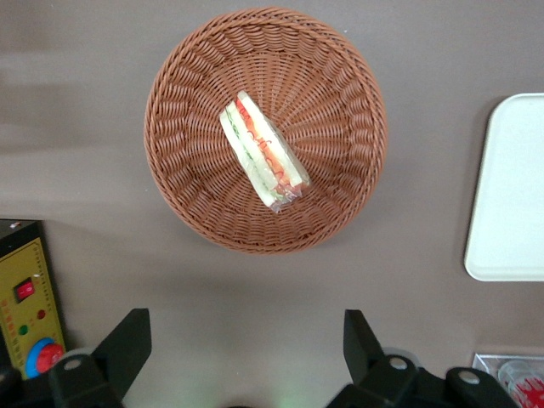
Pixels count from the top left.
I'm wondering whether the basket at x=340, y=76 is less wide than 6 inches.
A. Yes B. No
B. No
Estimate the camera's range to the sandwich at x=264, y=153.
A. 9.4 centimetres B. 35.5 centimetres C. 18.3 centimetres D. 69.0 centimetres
B. 35.5 centimetres
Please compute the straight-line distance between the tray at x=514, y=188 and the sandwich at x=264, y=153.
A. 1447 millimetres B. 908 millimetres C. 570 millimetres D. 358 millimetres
D. 358 millimetres
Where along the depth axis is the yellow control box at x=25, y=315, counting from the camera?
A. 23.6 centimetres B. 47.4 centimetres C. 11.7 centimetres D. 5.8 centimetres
B. 47.4 centimetres
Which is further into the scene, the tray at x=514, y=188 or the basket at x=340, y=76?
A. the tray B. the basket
A. the tray
